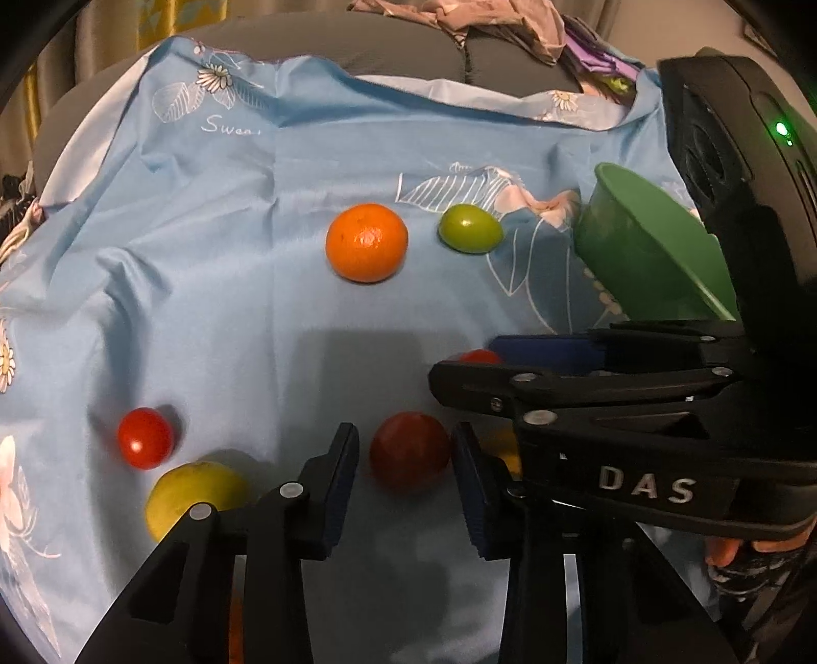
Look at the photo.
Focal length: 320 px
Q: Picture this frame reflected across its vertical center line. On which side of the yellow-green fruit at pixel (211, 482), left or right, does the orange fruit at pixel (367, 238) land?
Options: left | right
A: left
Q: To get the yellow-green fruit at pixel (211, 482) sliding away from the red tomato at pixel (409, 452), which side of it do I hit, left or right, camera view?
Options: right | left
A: right
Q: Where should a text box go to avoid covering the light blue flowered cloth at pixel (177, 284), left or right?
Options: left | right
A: right
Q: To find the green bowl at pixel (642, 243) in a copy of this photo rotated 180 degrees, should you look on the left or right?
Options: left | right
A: left
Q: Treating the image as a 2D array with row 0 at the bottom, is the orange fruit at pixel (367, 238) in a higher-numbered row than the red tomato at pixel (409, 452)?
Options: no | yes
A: yes
